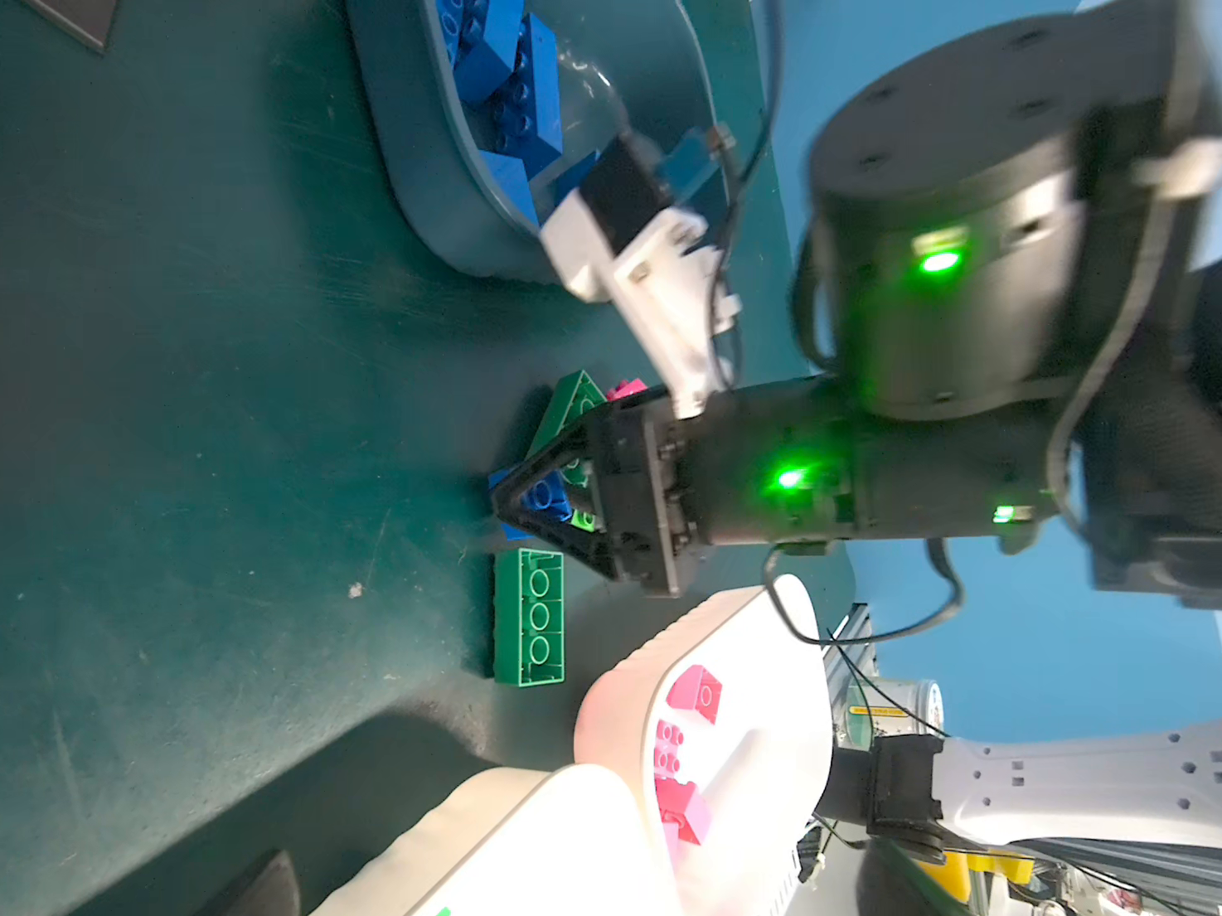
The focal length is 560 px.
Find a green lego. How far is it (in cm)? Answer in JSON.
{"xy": [529, 571], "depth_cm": 28.1}
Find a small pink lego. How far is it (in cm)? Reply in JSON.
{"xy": [695, 692], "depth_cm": 38.4}
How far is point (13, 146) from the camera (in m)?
0.164
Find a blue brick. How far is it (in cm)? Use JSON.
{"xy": [529, 98], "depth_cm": 28.4}
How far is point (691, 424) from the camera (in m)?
0.196
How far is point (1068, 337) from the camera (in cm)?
11.8
